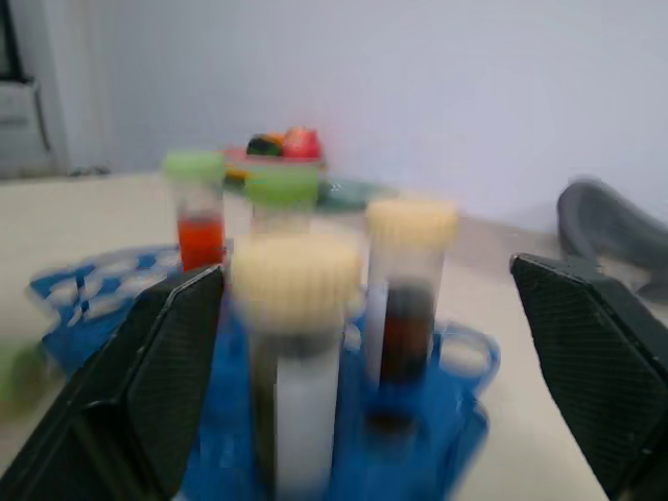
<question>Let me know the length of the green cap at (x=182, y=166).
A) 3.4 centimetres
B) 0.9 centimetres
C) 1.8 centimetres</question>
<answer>A) 3.4 centimetres</answer>
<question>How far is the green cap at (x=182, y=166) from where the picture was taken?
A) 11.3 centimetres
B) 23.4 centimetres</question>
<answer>B) 23.4 centimetres</answer>
